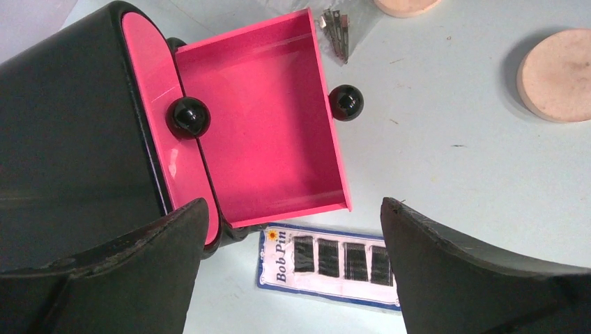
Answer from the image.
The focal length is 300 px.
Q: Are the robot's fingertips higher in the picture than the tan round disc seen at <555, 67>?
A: No.
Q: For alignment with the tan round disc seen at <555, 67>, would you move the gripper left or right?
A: Right.
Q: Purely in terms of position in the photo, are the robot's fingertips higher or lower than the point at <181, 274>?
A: Higher.
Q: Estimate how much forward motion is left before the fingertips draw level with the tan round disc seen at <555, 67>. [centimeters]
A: 17.2 centimeters.
